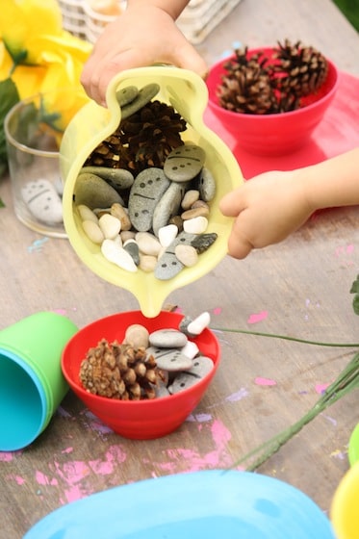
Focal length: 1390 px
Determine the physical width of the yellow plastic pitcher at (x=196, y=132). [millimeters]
The breadth of the yellow plastic pitcher at (x=196, y=132) is about 151 mm.
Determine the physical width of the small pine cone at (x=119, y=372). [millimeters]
The breadth of the small pine cone at (x=119, y=372) is about 43 mm.
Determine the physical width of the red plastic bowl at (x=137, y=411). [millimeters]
The breadth of the red plastic bowl at (x=137, y=411) is about 115 mm.
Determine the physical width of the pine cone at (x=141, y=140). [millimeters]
The breadth of the pine cone at (x=141, y=140) is about 50 mm.
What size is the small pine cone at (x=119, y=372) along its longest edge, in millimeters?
Measured end to end, the small pine cone at (x=119, y=372) is approximately 63 mm.
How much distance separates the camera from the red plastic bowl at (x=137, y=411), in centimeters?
In this image, the depth of the red plastic bowl at (x=137, y=411) is roughly 109.1 cm.
